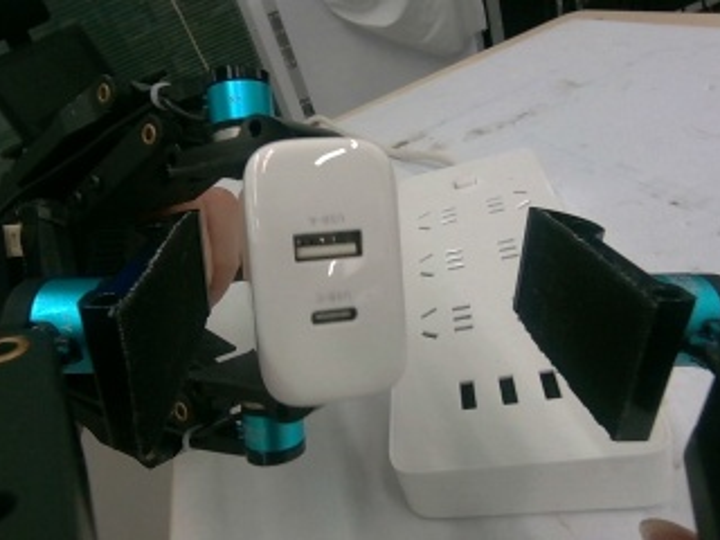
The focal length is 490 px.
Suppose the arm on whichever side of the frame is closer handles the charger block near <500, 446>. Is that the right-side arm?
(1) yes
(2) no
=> 1
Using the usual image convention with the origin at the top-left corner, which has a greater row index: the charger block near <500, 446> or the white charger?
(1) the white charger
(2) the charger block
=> 2
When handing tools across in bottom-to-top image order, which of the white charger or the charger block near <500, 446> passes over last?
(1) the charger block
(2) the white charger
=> 2
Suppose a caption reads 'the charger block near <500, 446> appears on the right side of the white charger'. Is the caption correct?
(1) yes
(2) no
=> 1
